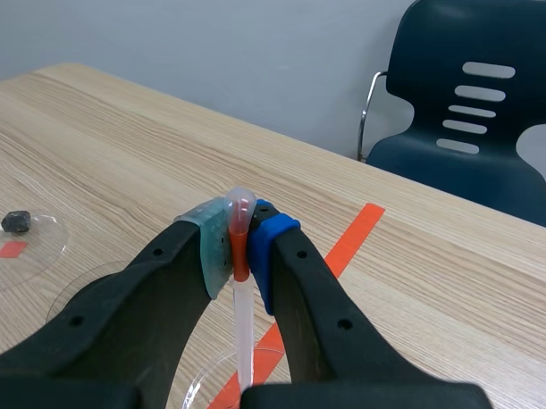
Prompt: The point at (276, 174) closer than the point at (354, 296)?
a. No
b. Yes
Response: a. No

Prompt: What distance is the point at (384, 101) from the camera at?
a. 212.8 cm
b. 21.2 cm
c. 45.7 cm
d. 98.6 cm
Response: d. 98.6 cm

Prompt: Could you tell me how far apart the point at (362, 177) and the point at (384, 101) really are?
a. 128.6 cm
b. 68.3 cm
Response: b. 68.3 cm

